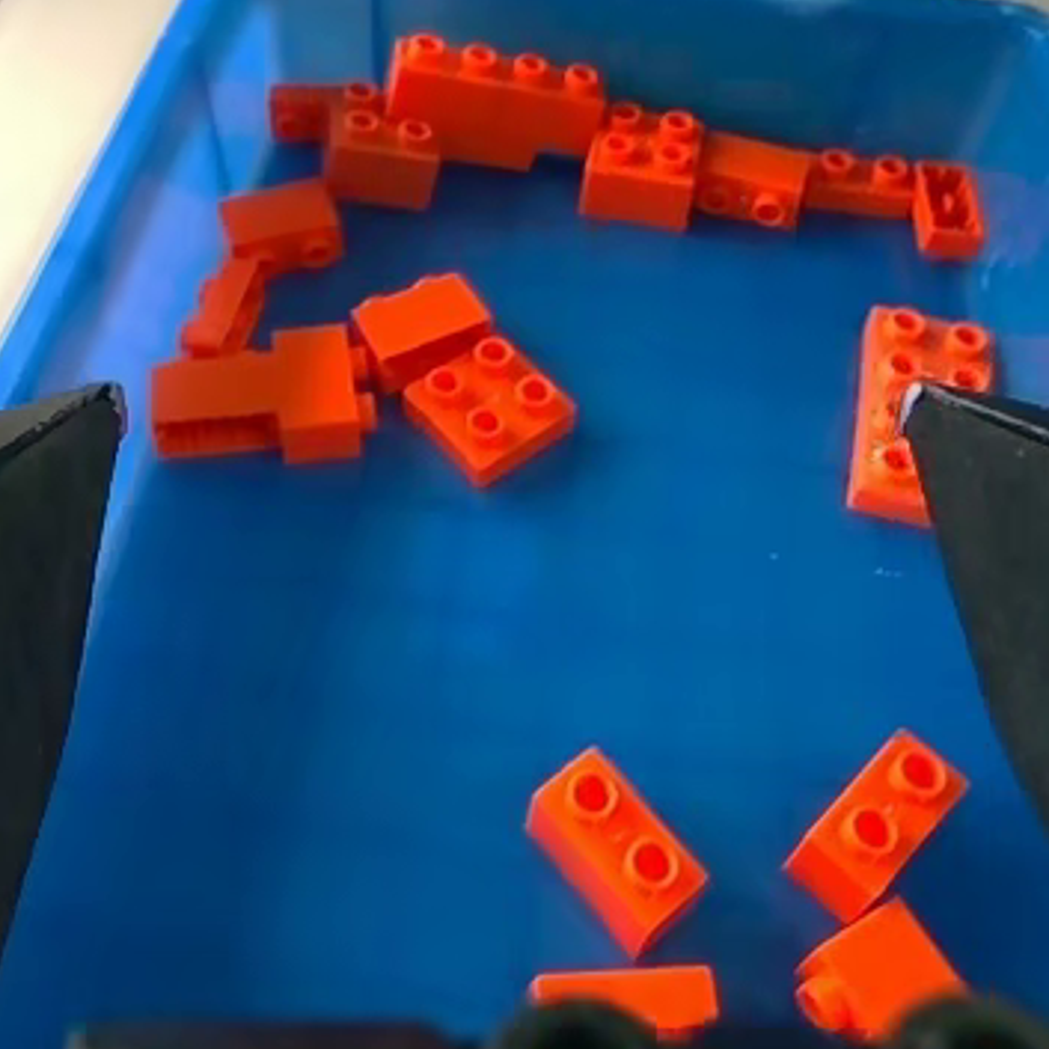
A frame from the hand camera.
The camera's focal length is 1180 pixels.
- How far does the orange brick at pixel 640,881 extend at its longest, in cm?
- 3 centimeters
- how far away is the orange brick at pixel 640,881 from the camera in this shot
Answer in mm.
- 189 millimeters
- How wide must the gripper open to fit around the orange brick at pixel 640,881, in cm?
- 2 centimeters
